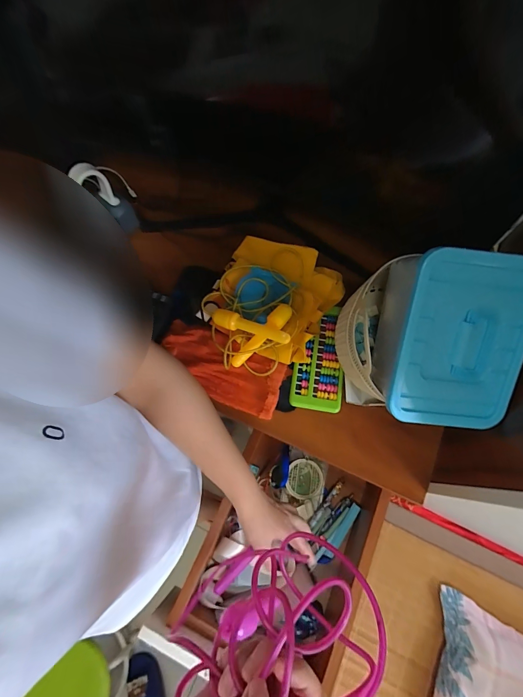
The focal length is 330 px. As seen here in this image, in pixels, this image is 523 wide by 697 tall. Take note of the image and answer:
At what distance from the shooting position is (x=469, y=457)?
1.535 ft

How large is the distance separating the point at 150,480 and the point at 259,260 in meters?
0.464

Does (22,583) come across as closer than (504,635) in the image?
Yes

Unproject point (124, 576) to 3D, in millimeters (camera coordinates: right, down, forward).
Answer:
(-122, 203, 294)

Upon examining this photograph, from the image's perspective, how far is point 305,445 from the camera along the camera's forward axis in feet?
1.948

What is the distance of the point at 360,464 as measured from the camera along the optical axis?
56.6 centimetres

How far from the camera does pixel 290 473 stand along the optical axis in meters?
0.711

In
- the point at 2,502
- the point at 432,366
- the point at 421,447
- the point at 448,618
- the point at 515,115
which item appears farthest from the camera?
the point at 515,115

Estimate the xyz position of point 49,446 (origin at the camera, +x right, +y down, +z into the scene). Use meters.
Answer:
(-0.135, 0.062, 0.210)

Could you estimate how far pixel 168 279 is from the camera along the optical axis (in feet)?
2.545

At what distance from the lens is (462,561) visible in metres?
0.785

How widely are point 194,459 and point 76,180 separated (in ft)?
2.064

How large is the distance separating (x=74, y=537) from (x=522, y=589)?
3.325 feet

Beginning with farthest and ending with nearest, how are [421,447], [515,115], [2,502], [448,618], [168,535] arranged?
[515,115] > [448,618] > [421,447] > [168,535] > [2,502]

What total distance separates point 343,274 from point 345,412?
30.0 cm

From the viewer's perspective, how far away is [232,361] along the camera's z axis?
59.3cm

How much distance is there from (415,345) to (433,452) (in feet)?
0.903

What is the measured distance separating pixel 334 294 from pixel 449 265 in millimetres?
268

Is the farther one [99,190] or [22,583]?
[99,190]

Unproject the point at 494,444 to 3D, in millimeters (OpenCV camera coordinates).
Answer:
(306, 126, 433)

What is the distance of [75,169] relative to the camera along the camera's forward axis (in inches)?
25.87

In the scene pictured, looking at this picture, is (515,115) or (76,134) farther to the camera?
(515,115)

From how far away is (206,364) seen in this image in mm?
632
